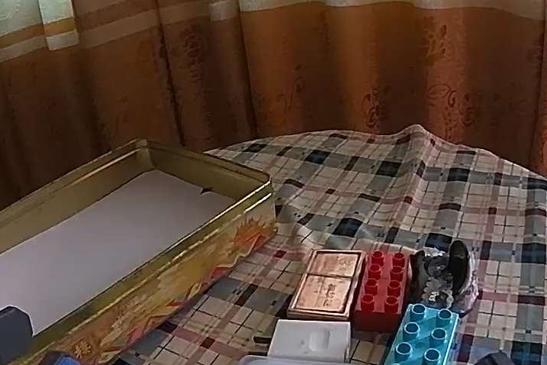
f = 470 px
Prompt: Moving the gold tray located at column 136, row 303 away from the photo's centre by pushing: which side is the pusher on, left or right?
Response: Right.

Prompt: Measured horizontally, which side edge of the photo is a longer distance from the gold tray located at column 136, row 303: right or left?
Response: Right.

